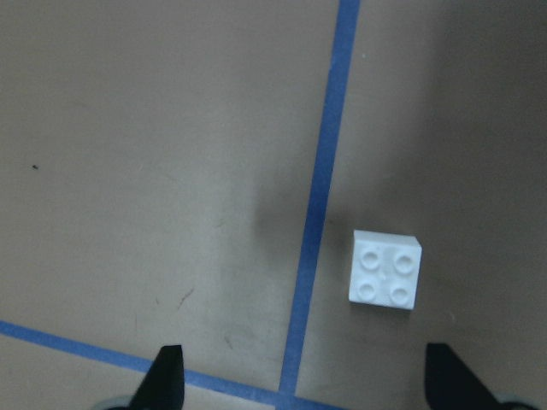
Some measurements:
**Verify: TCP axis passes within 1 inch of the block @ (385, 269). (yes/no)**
No.

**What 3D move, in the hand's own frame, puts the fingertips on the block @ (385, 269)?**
Right: 41 mm, up: 22 mm, forward: 39 mm.

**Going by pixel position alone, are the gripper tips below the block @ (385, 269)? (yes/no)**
Yes.

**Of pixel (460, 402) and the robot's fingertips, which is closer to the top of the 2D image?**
The robot's fingertips.

